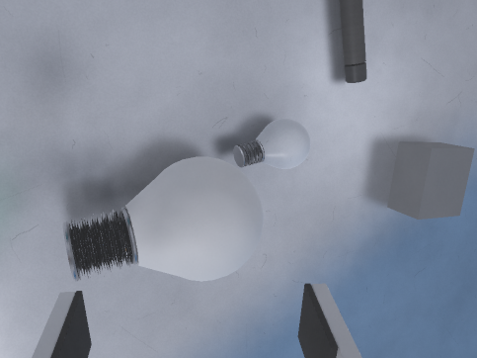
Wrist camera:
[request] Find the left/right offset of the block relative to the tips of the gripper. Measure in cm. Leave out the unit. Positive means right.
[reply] 15
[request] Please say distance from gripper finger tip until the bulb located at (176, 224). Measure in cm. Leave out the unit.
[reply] 4
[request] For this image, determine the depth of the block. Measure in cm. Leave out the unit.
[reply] 23
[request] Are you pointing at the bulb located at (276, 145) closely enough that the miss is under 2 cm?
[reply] no
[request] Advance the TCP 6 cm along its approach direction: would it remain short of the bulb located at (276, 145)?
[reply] yes
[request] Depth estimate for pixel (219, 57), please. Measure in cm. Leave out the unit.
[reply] 19
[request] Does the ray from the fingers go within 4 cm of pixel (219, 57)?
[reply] no
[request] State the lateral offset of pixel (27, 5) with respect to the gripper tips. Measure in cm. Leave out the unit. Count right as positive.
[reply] -7
